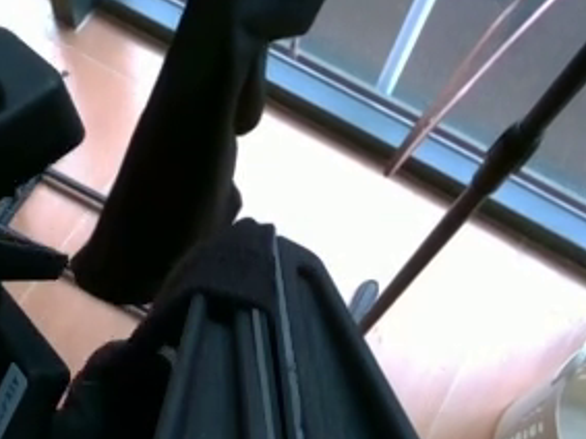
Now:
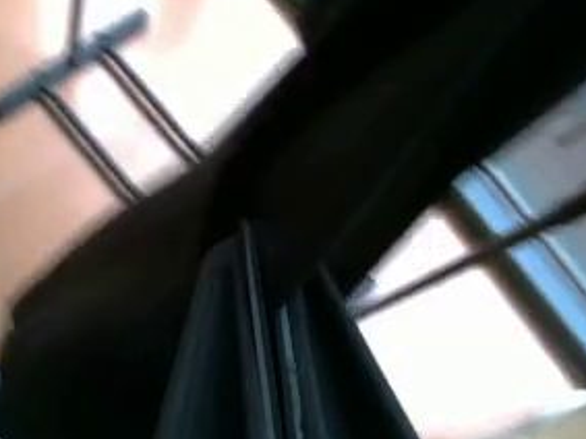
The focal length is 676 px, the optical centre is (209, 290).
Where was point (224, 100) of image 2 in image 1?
hidden
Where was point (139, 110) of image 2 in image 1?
[93, 212]
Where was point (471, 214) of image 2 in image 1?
[441, 178]
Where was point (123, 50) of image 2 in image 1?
[57, 163]
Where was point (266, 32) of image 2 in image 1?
hidden
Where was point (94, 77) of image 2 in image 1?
[40, 199]
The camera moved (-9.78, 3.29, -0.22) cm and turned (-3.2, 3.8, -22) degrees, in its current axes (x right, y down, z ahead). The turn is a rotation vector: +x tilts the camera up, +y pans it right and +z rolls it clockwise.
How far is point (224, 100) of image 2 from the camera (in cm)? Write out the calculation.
Same point in image 1: hidden, so can't triangulate
Estimated depth ≈ 142.7 cm
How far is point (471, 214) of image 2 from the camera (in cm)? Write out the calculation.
Same point in image 1: (441, 178)
Lens distortion: small
Without the rotation = (441, 178) rotated by (3.2, -3.8, 22) degrees = (426, 228)
Disparity in x = 426 - 471 = -45 px
Pixels from centre = 426 - 209 = 217 px
Depth = (focal length × move right - pixels from centre × move ahead) / disparity = (676 × (-9.78) - 217 × (-0.22)) / (-45) = (-6611.28 - (-47.74)) / (-45) = -6563.54 / (-45) = 145.9 cm
